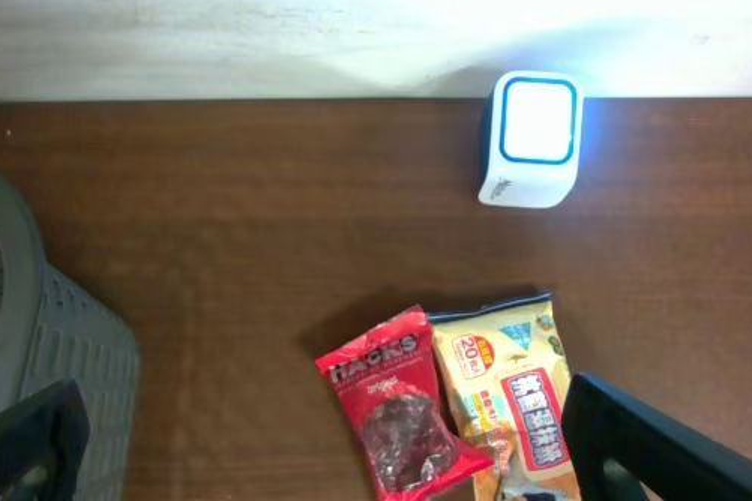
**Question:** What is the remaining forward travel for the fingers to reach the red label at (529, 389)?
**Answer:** 27.0 cm ahead.

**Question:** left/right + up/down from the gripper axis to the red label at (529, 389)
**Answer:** It's 18.6 cm right and 25.7 cm down.

